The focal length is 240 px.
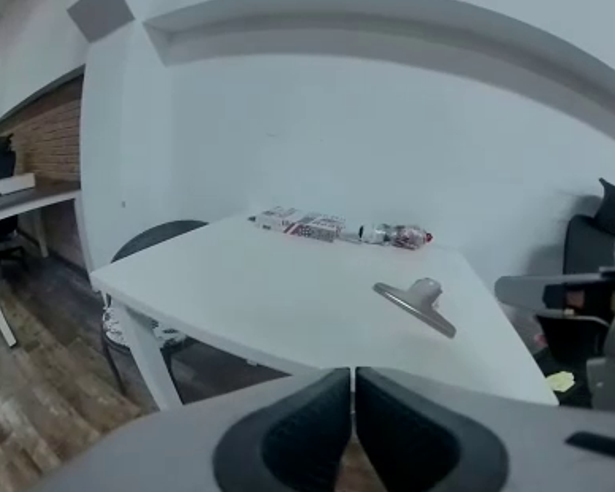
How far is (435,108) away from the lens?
61.9 centimetres

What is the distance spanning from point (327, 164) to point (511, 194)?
0.640 metres

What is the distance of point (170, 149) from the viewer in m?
0.985

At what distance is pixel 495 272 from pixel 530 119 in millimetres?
551

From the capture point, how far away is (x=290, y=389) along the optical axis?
85mm

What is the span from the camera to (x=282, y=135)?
0.809m

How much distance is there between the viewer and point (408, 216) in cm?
75.6

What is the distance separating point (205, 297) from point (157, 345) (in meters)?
0.308

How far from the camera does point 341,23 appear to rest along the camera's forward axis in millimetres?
619

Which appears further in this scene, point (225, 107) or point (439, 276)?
point (225, 107)

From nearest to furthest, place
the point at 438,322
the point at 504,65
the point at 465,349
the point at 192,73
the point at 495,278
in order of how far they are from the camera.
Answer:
1. the point at 465,349
2. the point at 438,322
3. the point at 504,65
4. the point at 495,278
5. the point at 192,73

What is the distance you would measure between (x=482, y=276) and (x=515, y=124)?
1.800ft

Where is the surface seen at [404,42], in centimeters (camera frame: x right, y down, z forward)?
(28.4, -65.4, 57.9)

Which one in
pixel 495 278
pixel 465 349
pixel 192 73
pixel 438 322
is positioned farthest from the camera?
pixel 192 73

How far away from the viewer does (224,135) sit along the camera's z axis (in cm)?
88.1

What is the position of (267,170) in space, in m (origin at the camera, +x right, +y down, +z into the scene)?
(-0.153, -0.277, 0.869)

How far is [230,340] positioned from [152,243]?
815 millimetres

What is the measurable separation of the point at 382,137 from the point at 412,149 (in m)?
0.106

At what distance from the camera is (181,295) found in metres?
0.389

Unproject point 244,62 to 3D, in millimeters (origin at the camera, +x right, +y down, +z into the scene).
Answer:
(-253, -674, 764)

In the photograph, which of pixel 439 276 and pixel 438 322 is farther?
pixel 439 276

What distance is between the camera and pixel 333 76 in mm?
690
